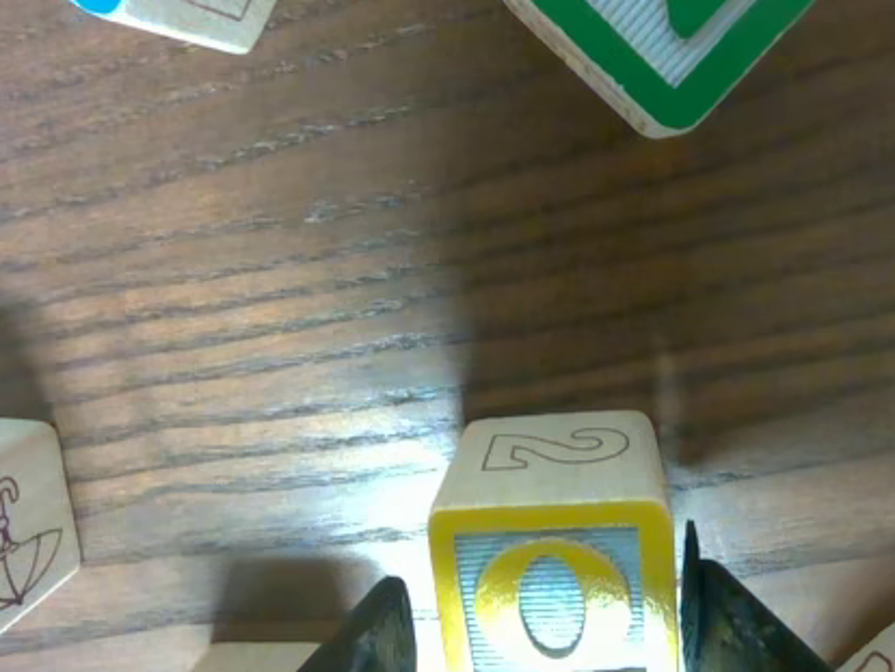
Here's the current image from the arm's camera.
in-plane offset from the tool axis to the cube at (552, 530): Right by 3 mm / up by 19 mm
